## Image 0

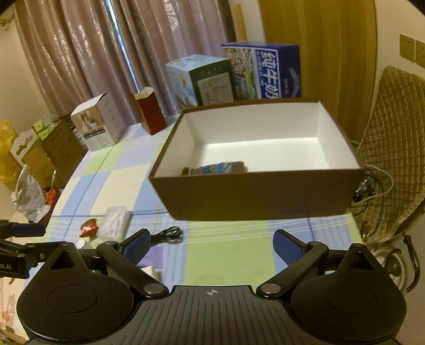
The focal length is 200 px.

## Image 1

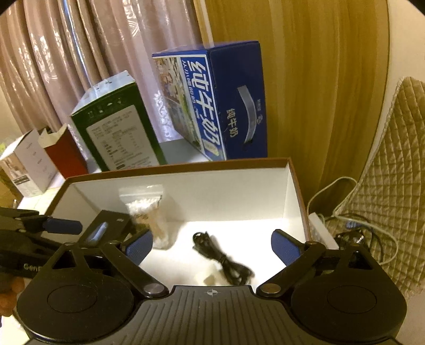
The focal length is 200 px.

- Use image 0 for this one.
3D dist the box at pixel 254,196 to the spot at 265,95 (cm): 38.8
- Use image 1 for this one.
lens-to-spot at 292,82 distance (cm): 39.5
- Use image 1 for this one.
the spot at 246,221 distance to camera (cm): 28.9
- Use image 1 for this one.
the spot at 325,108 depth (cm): 43.9
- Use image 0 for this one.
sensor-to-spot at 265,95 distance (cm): 54.6
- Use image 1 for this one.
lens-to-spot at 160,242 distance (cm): 27.3
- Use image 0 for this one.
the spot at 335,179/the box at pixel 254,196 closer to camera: spot at 335,179
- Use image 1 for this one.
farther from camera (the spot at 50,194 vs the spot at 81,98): spot at 50,194
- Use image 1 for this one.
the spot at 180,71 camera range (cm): 30.4
